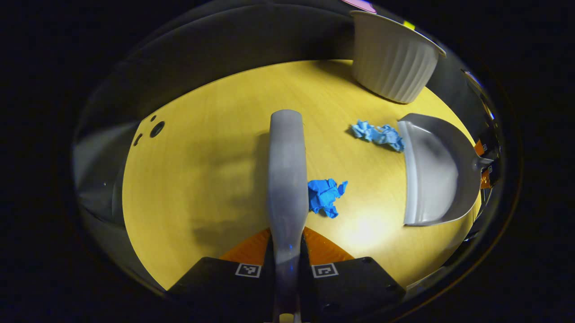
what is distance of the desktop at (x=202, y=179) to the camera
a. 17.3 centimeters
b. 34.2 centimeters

a.

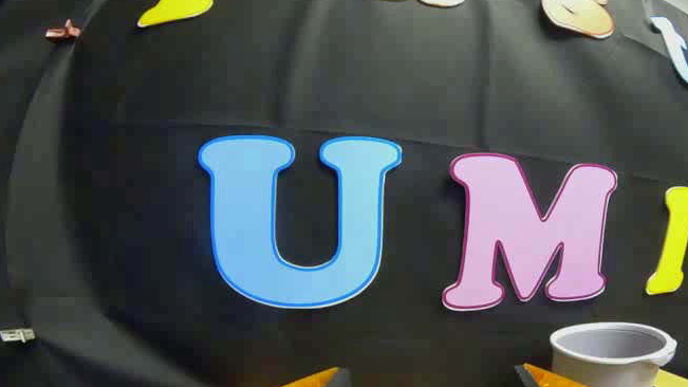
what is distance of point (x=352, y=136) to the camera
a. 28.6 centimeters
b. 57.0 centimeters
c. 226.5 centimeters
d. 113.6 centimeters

b.

